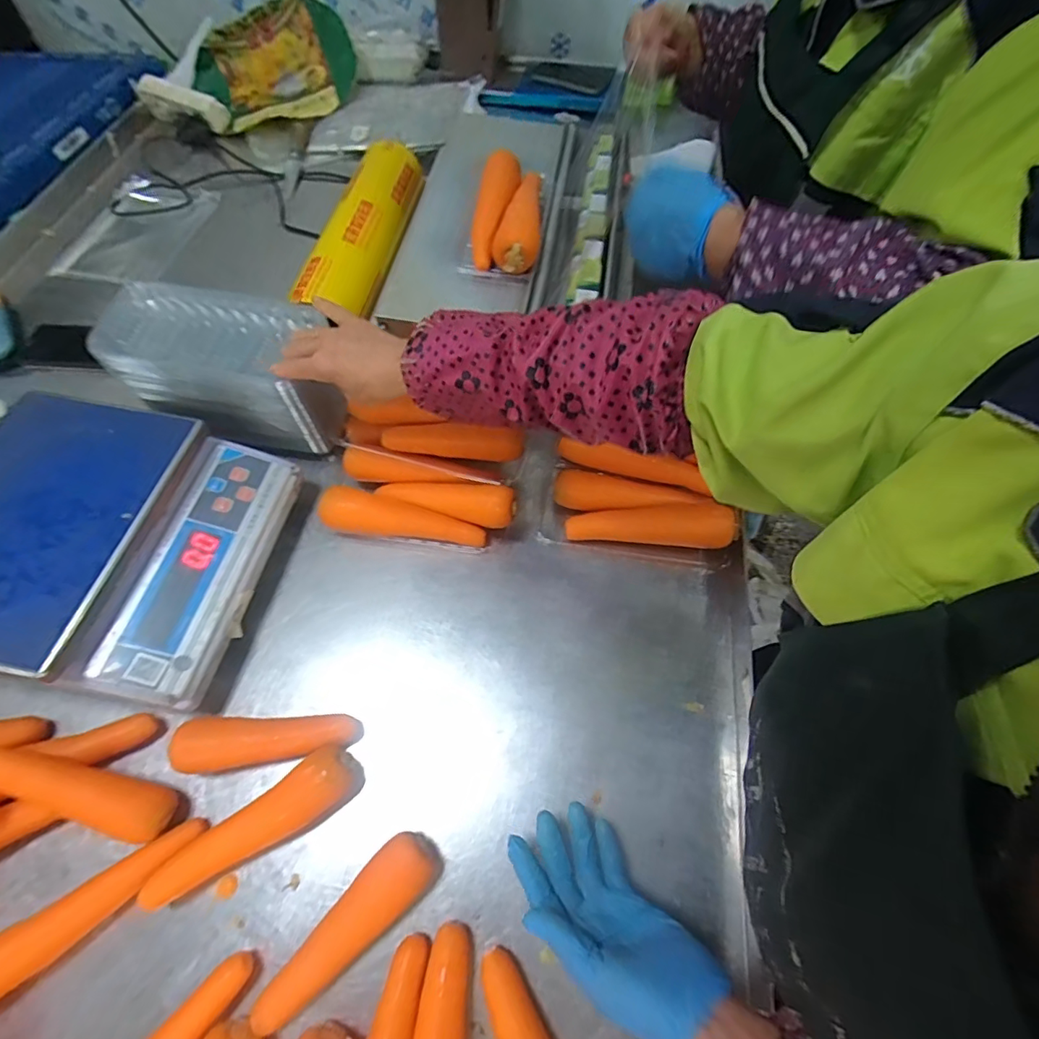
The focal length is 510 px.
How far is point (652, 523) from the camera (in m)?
0.560
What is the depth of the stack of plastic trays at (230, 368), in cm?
61.2
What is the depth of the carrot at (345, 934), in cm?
41.2
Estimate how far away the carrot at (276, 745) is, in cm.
47.9
